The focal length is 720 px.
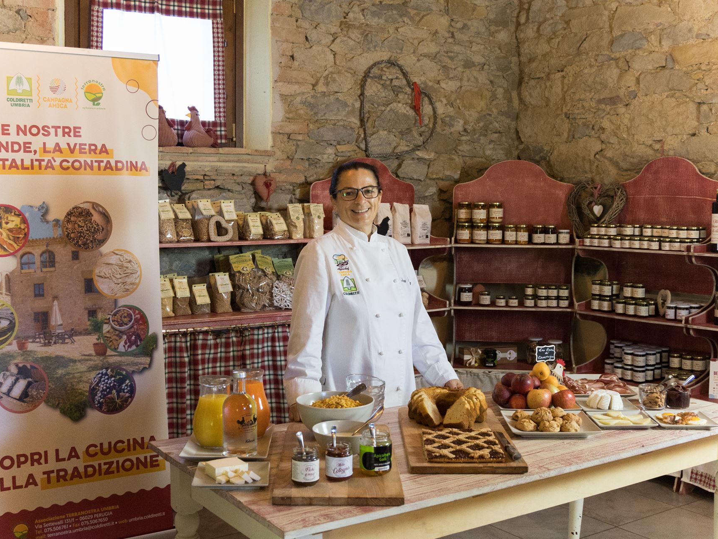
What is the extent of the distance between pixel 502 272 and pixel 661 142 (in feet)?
4.53

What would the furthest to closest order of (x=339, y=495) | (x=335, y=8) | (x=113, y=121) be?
(x=335, y=8) → (x=113, y=121) → (x=339, y=495)

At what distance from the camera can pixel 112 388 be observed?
3.34m

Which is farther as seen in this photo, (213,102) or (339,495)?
(213,102)

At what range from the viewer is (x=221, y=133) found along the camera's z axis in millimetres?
4793

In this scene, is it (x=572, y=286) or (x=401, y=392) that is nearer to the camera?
(x=401, y=392)

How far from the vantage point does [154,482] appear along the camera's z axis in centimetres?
347

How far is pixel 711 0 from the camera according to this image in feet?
14.5

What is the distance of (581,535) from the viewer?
11.6 feet

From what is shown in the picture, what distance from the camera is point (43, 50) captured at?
3095 millimetres

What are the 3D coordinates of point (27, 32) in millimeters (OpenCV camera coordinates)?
(-1762, -1256, 3806)

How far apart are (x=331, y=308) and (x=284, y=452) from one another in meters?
0.77

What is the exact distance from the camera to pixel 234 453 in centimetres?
191

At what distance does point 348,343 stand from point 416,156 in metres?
2.86

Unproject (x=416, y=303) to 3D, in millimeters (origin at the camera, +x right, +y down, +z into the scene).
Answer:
(228, 134, 2870)

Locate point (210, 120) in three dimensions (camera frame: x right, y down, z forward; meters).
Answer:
(-0.99, -0.99, 4.77)

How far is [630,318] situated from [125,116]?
124 inches

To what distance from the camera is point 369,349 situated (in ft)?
8.71

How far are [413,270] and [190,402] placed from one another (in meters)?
1.75

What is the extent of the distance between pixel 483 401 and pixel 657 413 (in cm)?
64

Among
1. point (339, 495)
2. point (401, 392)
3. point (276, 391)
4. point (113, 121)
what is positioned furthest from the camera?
point (276, 391)

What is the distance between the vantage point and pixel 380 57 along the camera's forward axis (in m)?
5.09

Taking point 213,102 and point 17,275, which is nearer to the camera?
point 17,275
